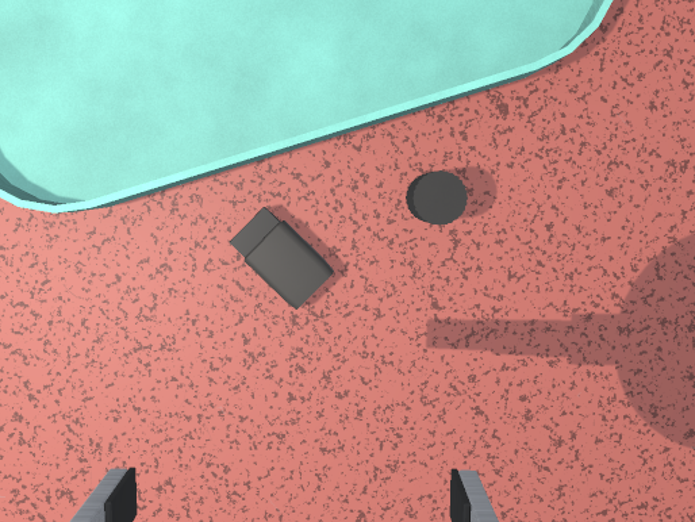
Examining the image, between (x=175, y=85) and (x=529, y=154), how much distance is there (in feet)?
0.505

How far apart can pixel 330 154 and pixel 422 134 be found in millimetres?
40

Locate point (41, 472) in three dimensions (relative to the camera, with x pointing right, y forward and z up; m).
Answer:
(-0.137, 0.311, -0.094)

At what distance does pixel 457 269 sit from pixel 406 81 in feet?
0.274

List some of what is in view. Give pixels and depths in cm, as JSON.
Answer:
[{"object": "plug", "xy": [281, 257], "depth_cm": 28.9}, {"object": "cap", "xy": [437, 198], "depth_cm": 27.0}]

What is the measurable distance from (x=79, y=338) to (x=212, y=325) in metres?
0.059

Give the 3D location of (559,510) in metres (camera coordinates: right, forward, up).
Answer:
(0.095, 0.315, -0.112)

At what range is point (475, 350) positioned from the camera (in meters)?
0.308

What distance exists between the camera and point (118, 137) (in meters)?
0.295

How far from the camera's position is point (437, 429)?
12.25 inches

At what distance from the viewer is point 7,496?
312 mm

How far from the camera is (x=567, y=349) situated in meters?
0.308

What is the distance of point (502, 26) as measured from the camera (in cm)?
29.2

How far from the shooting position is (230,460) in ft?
1.022

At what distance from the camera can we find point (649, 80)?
0.298 m
